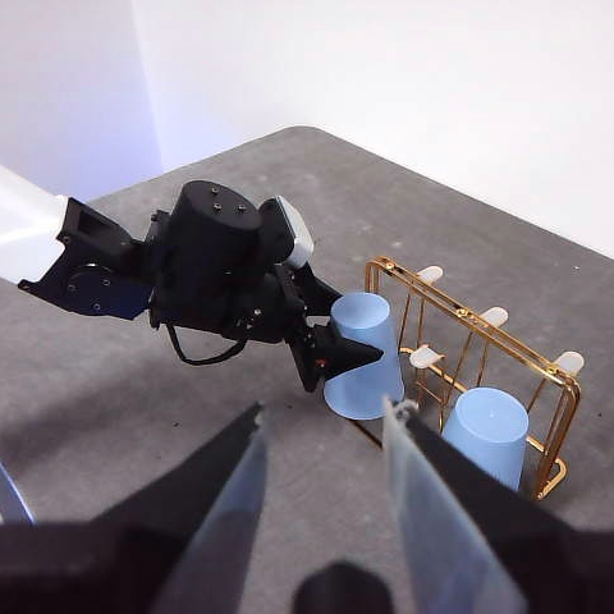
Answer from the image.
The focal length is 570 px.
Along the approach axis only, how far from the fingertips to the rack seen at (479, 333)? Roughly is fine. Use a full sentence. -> Ignoring sideways offset, the rack seen at (479, 333) is ahead of the fingertips along the gripper's axis by 13 in.
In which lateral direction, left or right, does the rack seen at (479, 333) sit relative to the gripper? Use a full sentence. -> In this image, the rack seen at (479, 333) sits on the gripper's right.
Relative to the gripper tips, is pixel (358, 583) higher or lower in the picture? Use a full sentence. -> In the picture, pixel (358, 583) appears lower than the gripper tips.
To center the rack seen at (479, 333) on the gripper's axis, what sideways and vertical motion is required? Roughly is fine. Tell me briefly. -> Shift 5 in to the right and 5 in down.
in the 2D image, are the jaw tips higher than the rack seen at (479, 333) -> No.
